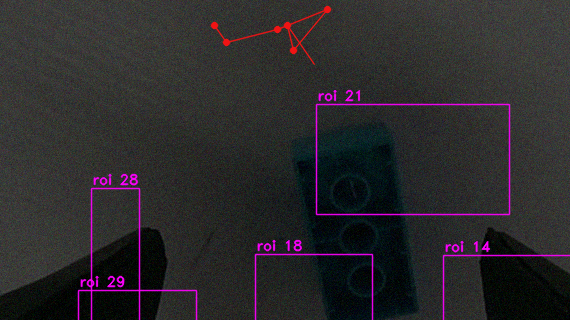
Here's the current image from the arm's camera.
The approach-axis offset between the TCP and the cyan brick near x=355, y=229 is 34 mm.
